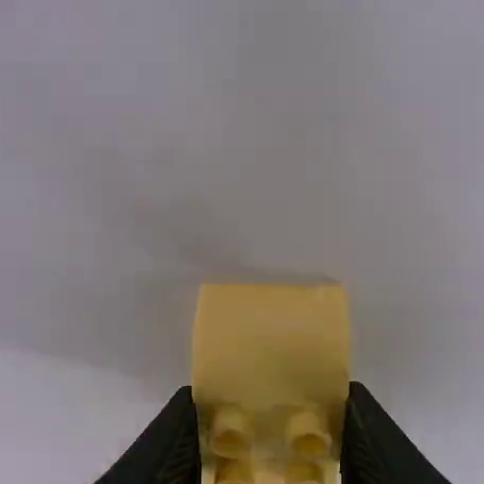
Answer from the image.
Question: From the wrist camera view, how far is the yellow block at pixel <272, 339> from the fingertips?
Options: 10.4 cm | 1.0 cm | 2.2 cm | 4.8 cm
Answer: 2.2 cm

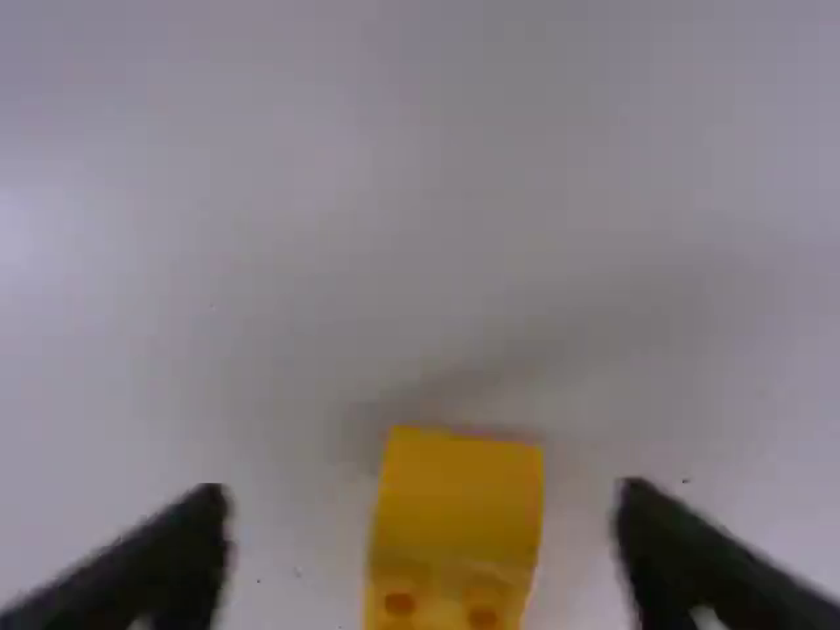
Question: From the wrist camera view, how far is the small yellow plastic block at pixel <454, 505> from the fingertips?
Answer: 0.6 cm

